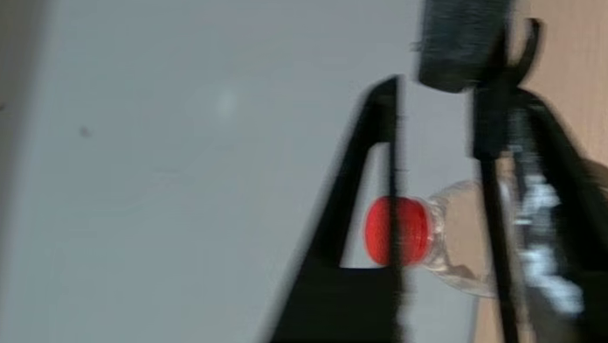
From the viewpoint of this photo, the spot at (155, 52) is 42.7 cm away.
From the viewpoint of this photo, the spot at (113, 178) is 42.2 cm away.
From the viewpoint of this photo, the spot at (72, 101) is 41.4 cm away.
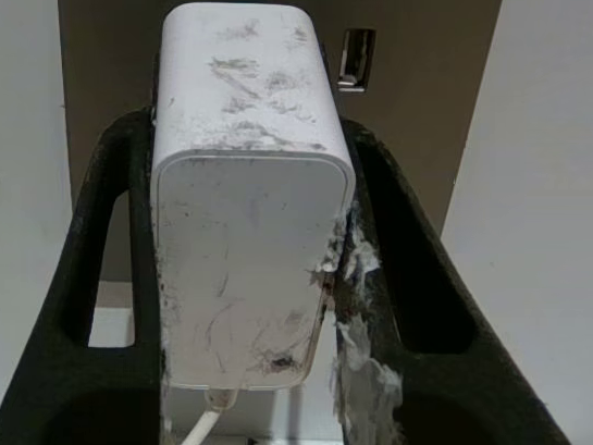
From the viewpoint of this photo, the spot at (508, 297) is 20.5 cm away.
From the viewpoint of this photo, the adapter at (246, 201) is 10.1 cm away.
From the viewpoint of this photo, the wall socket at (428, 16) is 15.0 cm away.
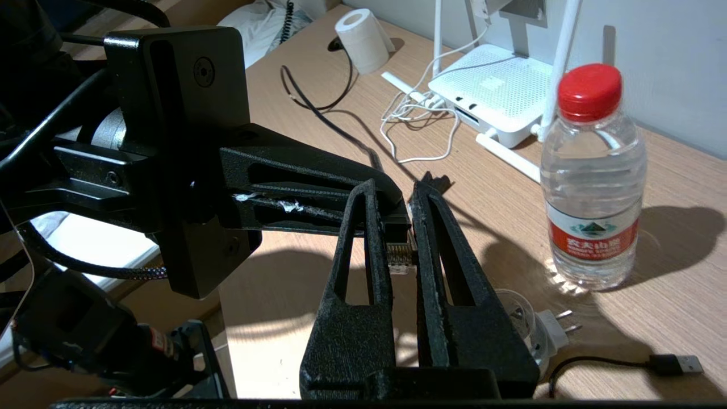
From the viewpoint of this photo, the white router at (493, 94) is 50.0 cm away.
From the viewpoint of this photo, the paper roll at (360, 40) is 69.1 cm away.
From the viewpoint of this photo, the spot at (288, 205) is 15.8 cm away.
